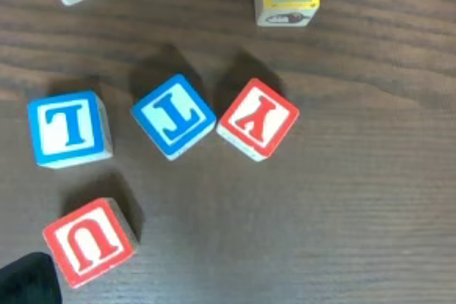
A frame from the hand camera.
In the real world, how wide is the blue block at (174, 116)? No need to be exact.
Close to 3 centimeters.
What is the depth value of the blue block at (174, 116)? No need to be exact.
Approximately 24 centimeters.
